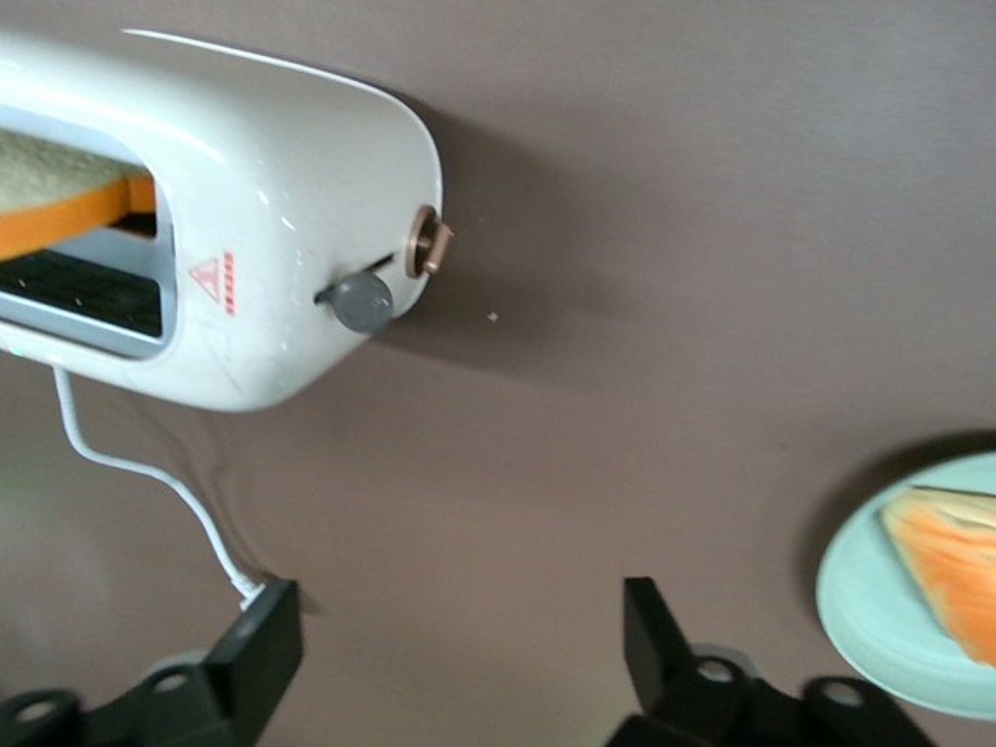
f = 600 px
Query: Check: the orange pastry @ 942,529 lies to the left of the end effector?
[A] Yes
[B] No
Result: [B] No
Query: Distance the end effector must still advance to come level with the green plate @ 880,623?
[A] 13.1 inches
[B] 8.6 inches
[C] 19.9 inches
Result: [B] 8.6 inches
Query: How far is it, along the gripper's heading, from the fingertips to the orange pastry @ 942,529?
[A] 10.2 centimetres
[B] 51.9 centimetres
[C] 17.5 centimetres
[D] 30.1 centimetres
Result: [C] 17.5 centimetres
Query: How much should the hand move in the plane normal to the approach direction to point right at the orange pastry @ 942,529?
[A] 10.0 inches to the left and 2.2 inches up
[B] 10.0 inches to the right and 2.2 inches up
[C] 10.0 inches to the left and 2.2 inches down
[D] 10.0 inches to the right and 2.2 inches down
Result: [D] 10.0 inches to the right and 2.2 inches down
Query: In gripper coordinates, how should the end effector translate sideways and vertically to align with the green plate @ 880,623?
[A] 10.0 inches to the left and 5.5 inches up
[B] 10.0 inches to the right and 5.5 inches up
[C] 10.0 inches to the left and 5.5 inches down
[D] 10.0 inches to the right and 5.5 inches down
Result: [D] 10.0 inches to the right and 5.5 inches down
